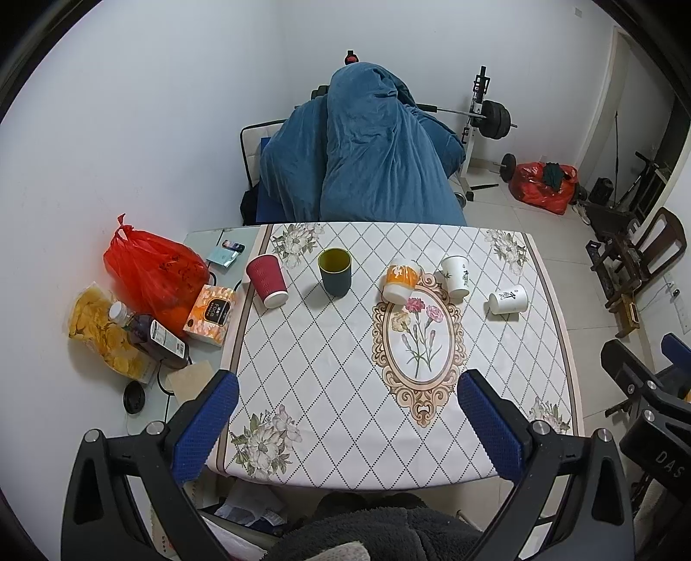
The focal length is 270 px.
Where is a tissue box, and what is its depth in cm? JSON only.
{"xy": [210, 316], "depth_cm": 55.4}
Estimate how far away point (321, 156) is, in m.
0.882
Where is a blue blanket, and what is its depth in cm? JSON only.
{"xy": [353, 154], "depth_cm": 81.1}
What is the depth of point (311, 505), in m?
0.859
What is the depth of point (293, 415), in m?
0.487
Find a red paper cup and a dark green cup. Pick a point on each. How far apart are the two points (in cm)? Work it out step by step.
Red paper cup: at (264, 273), depth ≈ 59.0 cm
Dark green cup: at (334, 260), depth ≈ 58.9 cm
Offset across the image ≈ 16.4 cm
Depth offset = 59.0 − 58.9 = 0.1 cm
Straight-line distance = √(offset across the image² + depth offset²) = √(16.4² + 0.1²) = 16.4 cm
